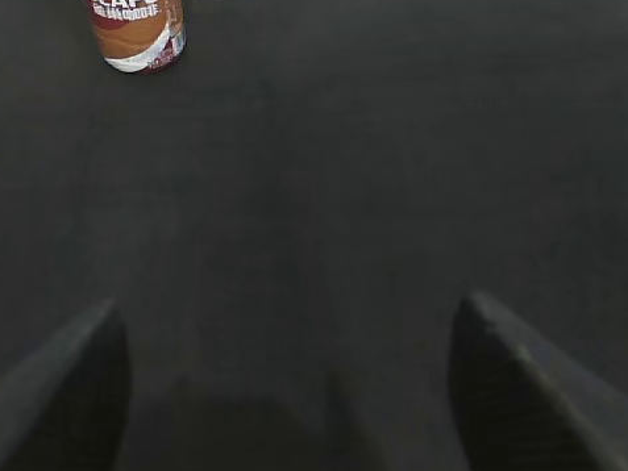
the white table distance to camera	no white table visible
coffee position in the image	(x=130, y=0)
